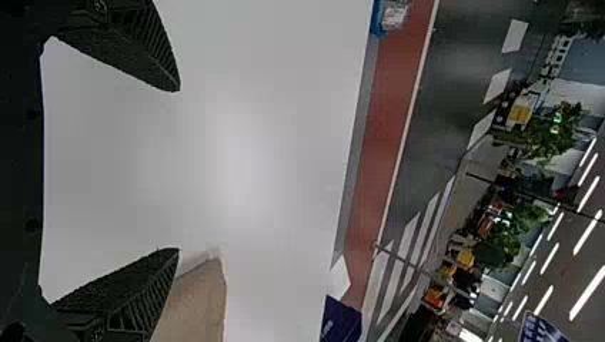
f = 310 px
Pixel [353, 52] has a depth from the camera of 47 centimeters.
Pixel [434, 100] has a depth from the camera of 356 centimeters.
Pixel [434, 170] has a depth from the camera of 468 centimeters.
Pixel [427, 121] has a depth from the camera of 363 centimeters.
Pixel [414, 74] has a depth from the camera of 298 centimeters.
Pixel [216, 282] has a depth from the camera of 43 centimeters.
